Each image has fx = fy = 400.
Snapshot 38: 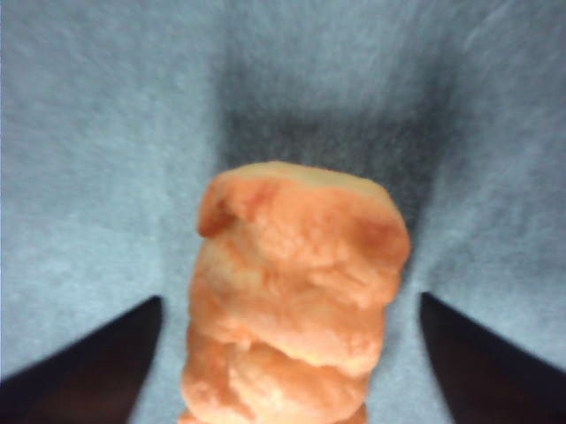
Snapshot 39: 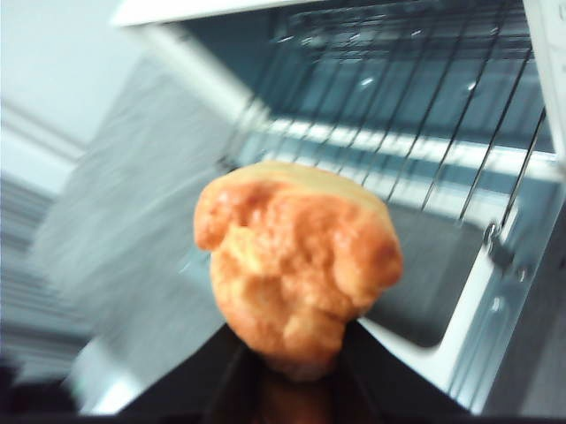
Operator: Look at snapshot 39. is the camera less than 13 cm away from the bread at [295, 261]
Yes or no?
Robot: yes
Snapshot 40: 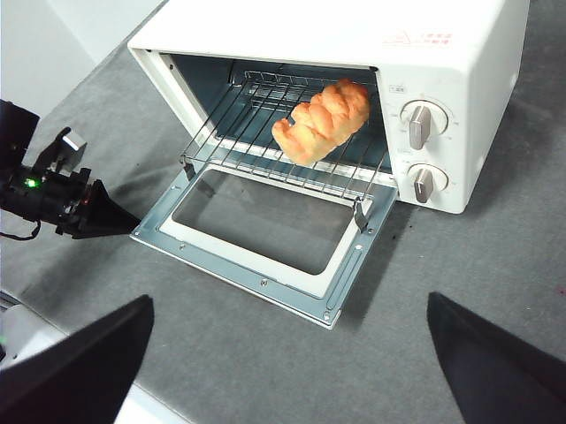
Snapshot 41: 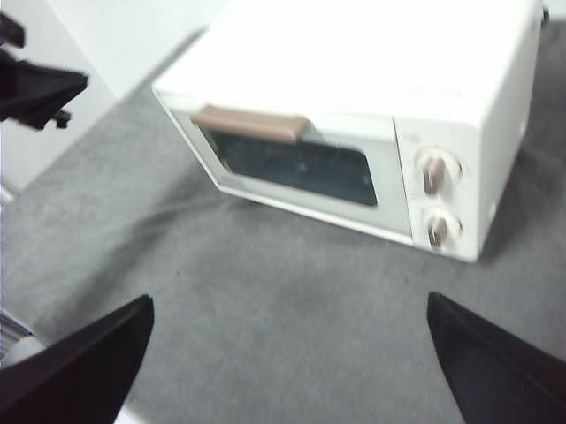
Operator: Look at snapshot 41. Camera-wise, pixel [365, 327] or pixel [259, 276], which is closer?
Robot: That's pixel [365, 327].
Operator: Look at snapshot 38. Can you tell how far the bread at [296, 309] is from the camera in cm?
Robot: 8.7 cm or so.
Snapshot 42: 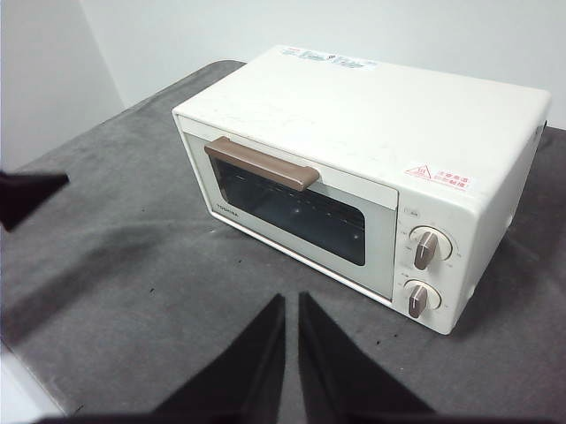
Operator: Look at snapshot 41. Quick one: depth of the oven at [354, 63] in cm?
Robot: Roughly 36.5 cm.
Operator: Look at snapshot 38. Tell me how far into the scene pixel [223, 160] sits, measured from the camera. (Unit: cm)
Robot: The camera is 13.2 cm from pixel [223, 160].
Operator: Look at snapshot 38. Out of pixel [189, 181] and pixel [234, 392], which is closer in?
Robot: Pixel [234, 392] is the nearer one.
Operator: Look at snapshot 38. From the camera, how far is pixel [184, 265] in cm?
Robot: Roughly 14.7 cm from the viewpoint.
